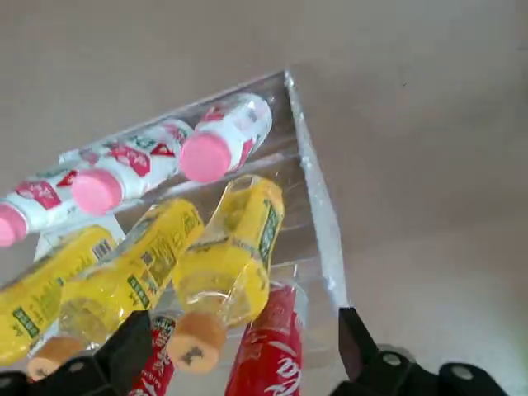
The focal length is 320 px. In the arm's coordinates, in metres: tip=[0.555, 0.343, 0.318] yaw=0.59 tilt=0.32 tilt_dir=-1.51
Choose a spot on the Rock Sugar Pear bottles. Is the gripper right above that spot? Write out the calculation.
Rock Sugar Pear bottles: at (231, 247)
Where the gripper would land: (297, 152)
Gap right in the image ≈ -0.024 m
Gap up in the image ≈ -0.002 m
Image right, in the arm's axes = (cos(yaw), sin(yaw)) = (cos(0.59), sin(0.59)) = (0.831, 0.556)
Image up, in the arm's axes = (-sin(yaw), cos(yaw)) = (-0.556, 0.831)
Move = gap right × image right + gap up × image up = -0.024 × (0.831, 0.556) + (-0.002) × (-0.556, 0.831) = (-0.019, -0.015) m
Goal = tip + move = (0.555, 0.343) + (-0.019, -0.015) = (0.536, 0.328) m
Length of the move = √((-0.019)² + (-0.015)²) = 0.024 m
Lined up (within 0.02 m)? 0.024 ≥ 0.02, so no
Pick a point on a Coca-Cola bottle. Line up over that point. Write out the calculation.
Coca-Cola bottle: at (269, 350)
Where the gripper would land: (297, 152)
Gap right in the image ≈ 0.003 m
Gap up in the image ≈ -0.076 m
Image right, in the arm's axes = (cos(yaw), sin(yaw)) = (cos(0.59), sin(0.59)) = (0.831, 0.556)
Image up, in the arm's axes = (-sin(yaw), cos(yaw)) = (-0.556, 0.831)
Move = gap right × image right + gap up × image up = 0.003 × (0.831, 0.556) + (-0.076) × (-0.556, 0.831) = (0.045, -0.061) m
Goal = tip + move = (0.555, 0.343) + (0.045, -0.061) = (0.600, 0.282) m
Length of the move = √(0.045² + (-0.061)²) = 0.076 m
Lined up to begin with (within 0.02 m)? 0.076 ≥ 0.02, so no
